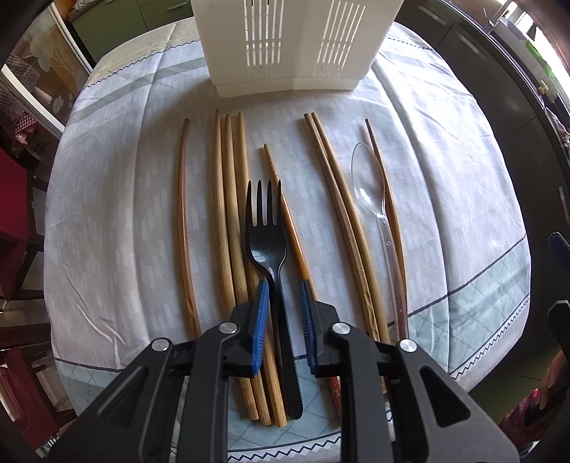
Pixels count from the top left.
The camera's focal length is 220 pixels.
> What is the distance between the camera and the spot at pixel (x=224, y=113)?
Roughly 0.16 metres.
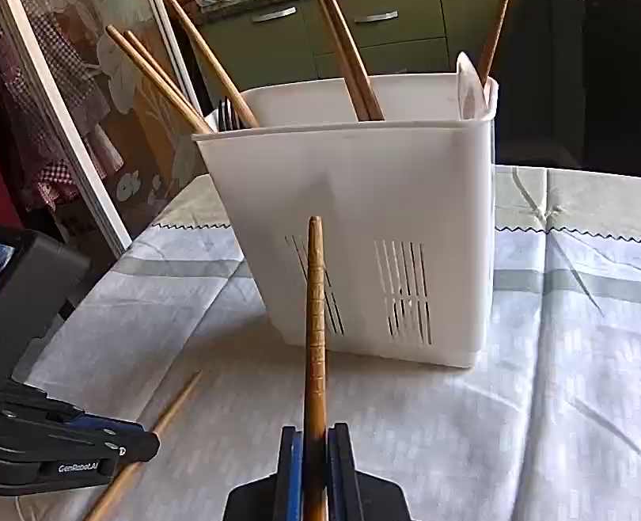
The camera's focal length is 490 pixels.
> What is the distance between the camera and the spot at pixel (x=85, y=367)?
Roughly 0.35 metres.
